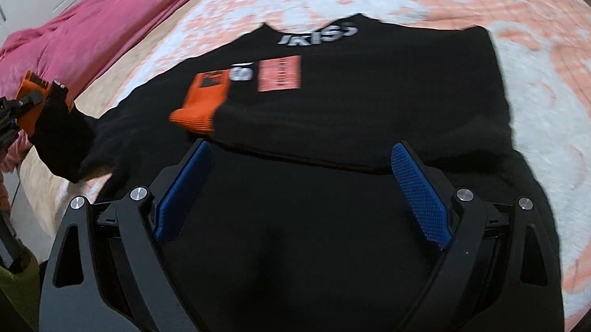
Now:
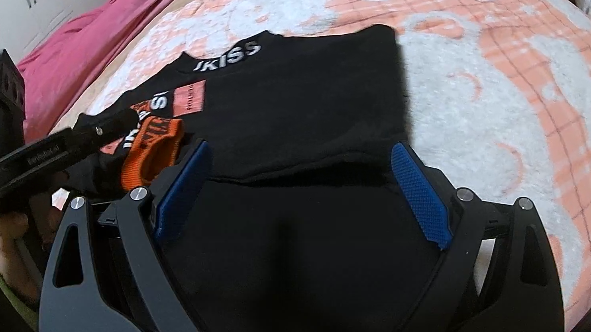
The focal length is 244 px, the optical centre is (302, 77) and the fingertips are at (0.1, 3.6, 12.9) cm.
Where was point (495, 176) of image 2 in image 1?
[570, 172]
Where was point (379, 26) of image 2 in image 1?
[479, 27]
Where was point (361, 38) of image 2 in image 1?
[467, 36]
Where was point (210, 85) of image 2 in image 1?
[305, 62]
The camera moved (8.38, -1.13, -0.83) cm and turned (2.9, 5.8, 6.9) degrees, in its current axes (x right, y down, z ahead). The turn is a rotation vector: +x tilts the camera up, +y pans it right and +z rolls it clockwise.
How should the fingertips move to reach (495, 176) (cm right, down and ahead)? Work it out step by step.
Same point in image 1: (570, 172)
Lens distortion: too large to triangulate
Depth by eye ≈ 11.8 cm
Right of the camera ≈ 13.3 cm
Down from the camera ≈ 6.9 cm
Offset = (right, down, depth) - fingertips = (13.3, 6.9, 11.8) - (0.1, 3.6, 12.9) = (13.2, 3.3, -1.1) cm
Would the fingertips close on that exact spot? no
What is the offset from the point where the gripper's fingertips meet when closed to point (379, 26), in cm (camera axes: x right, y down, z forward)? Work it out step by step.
Same point in image 1: (479, 27)
Lens distortion: too large to triangulate
Depth by eye ≈ 24.0 cm
Right of the camera ≈ 8.0 cm
Down from the camera ≈ -5.4 cm
Offset = (right, down, depth) - fingertips = (8.0, -5.4, 24.0) - (0.1, 3.6, 12.9) = (7.9, -9.0, 11.1) cm
Would the fingertips close on that exact spot? no
